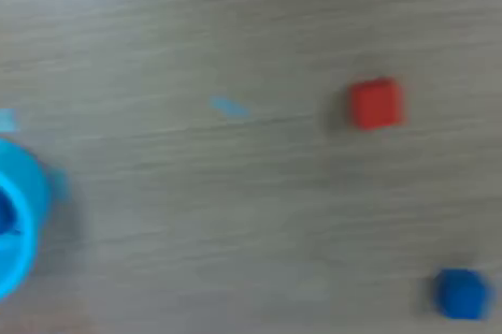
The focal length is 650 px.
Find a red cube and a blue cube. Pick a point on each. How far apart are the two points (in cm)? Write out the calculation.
Red cube: at (376, 99), depth ~ 40.2 cm
Blue cube: at (462, 290), depth ~ 43.5 cm
Gap in the image plane ~ 14.0 cm
Depth gap = 43.5 - 40.2 = 3.3 cm
Distance = sqrt(gap in the image plane**2 + depth gap**2) = sqrt(14.0**2 + 3.3**2) = 14.4 cm
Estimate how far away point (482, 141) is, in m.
0.434
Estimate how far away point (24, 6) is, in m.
0.419
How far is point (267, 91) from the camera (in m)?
0.429
